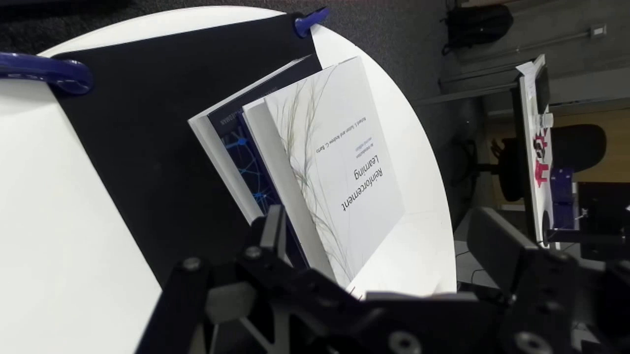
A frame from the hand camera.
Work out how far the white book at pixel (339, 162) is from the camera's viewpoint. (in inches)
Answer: 15.4 in
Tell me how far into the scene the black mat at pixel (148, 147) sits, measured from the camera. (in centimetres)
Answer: 35.2 cm
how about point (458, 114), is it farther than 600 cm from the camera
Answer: No
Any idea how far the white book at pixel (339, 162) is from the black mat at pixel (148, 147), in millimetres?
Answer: 208 mm
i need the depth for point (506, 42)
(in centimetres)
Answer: 291.8 cm
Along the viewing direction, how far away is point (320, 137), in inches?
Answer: 14.5 in
